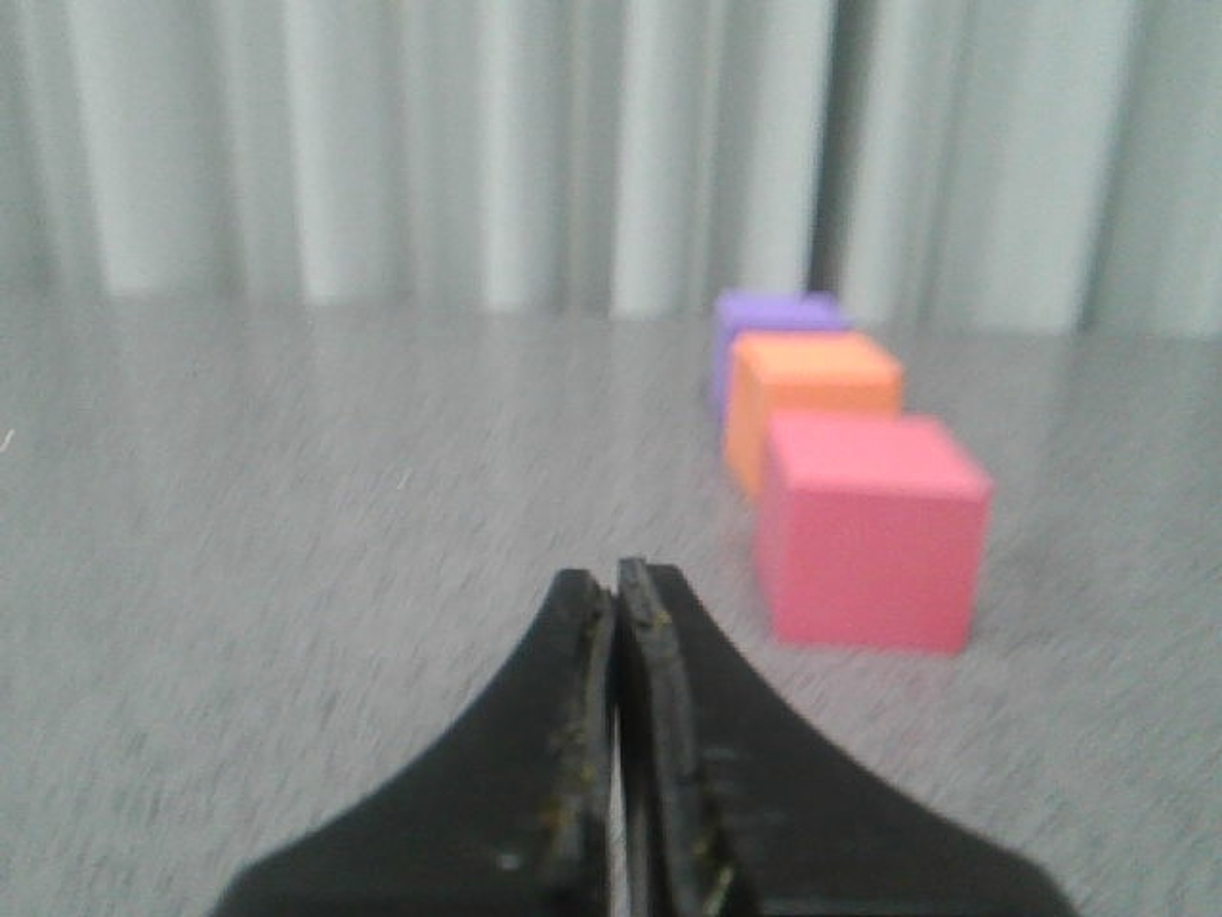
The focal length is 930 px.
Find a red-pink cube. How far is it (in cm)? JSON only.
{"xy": [871, 524], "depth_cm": 28.9}
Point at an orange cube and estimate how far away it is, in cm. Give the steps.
Position in the image: (791, 371)
Edges: (725, 429), (873, 342)
Size in pixels = sqrt((873 - 725)**2 + (429 - 342)**2) = 172 px
Physical size ~ 7.8 cm
Distance from the camera = focal length * physical size / size in pixels = 930 * 7.8 / 172 = 42.2 cm
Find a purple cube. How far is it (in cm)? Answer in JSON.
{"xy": [745, 310], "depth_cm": 49.0}
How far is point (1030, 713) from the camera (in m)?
0.279
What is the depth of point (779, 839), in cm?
6.2
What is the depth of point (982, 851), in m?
0.062
